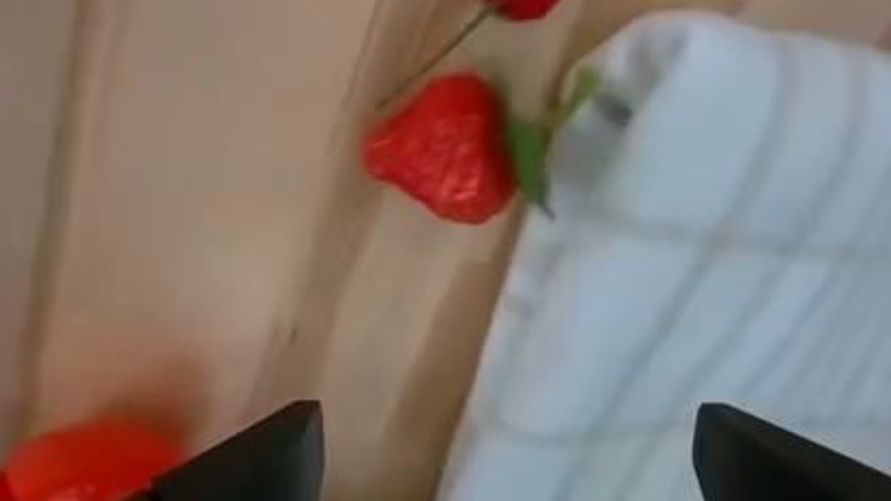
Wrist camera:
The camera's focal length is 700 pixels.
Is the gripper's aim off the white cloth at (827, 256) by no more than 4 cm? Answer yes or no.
No.
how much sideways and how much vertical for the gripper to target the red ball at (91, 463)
9.7 cm to the left and 3.7 cm down.
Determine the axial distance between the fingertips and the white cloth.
7.8 cm from the fingertips.
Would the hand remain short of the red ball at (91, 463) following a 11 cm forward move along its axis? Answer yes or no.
No.
